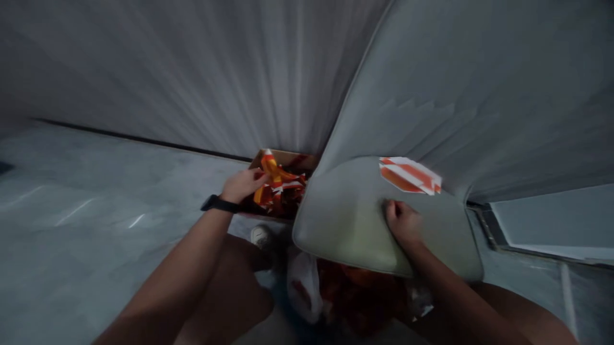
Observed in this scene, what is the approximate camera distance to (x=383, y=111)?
1.146 feet

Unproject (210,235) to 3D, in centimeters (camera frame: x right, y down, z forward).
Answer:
(-17.0, 15.0, 27.1)

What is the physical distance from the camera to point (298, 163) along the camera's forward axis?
79.3cm

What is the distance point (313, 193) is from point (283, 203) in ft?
1.03

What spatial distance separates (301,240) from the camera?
0.36 meters

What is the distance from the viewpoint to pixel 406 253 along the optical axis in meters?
0.34

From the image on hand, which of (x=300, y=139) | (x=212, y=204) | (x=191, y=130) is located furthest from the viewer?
(x=191, y=130)

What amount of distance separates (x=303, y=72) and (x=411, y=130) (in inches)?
14.04

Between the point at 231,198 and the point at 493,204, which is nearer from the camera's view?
the point at 231,198

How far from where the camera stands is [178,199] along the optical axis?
84.6 cm

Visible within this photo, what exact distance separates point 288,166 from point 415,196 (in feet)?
1.91

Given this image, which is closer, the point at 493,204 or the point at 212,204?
the point at 212,204

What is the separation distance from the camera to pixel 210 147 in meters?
0.97

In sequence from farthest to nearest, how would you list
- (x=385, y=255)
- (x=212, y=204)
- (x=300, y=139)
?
(x=300, y=139) > (x=385, y=255) > (x=212, y=204)

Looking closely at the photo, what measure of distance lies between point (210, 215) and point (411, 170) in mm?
560

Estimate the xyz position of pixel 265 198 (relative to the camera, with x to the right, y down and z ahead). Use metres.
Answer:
(-0.176, 0.151, 0.664)

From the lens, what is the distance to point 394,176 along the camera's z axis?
466 millimetres

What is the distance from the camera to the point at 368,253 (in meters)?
0.35

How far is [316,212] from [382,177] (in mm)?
255

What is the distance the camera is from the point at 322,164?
451 millimetres

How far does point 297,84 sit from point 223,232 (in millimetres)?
537

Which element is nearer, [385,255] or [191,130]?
[385,255]

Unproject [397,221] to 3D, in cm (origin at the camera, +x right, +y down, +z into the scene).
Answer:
(22.4, 15.7, 36.3)
